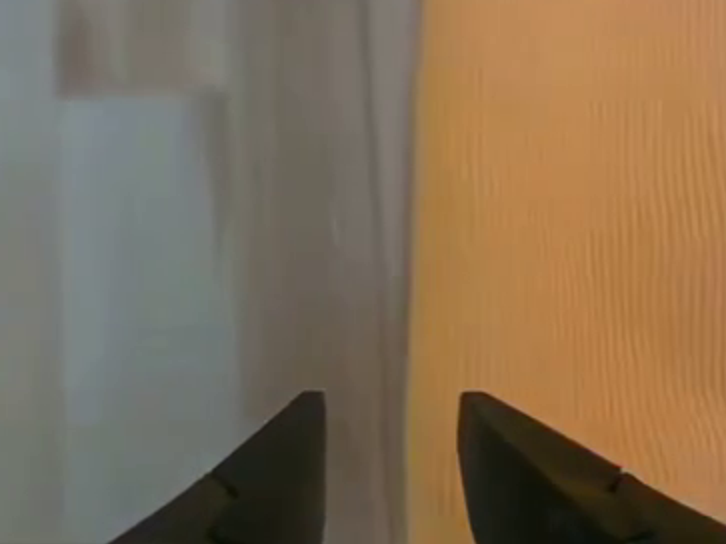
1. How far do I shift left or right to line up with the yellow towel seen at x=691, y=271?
Approximately 7.3 cm to the right.
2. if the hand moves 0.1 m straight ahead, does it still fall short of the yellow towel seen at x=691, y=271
No
